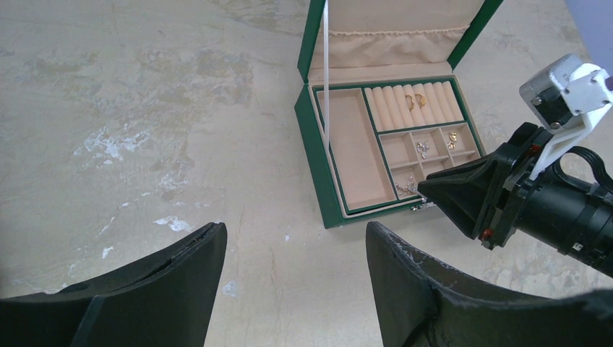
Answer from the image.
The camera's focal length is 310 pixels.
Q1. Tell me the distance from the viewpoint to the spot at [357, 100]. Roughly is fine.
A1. Around 40 cm.

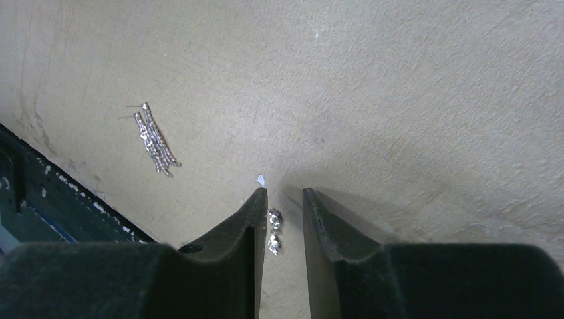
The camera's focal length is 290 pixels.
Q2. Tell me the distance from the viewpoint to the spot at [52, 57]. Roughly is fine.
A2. Around 23 cm.

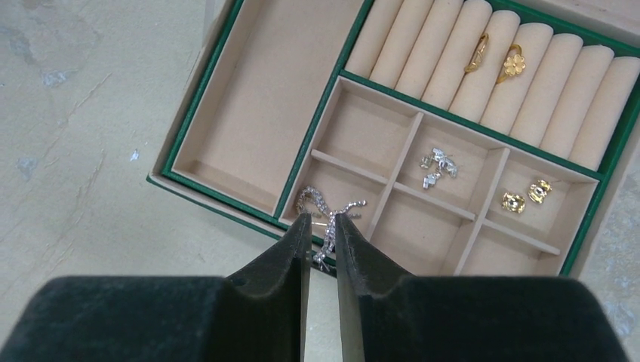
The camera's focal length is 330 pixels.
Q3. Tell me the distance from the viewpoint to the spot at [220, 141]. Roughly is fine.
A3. Around 19 cm.

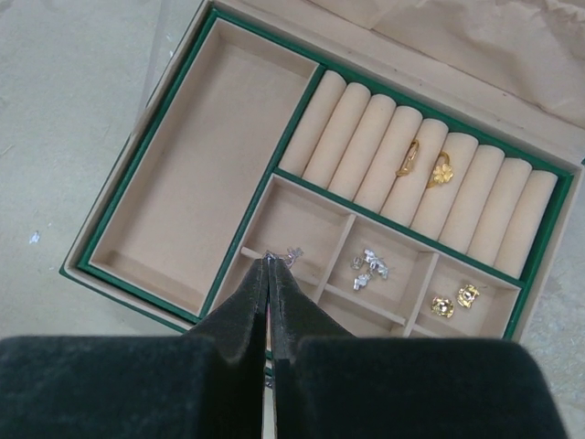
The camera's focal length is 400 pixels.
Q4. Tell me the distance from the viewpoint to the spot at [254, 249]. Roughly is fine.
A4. Around 21 cm.

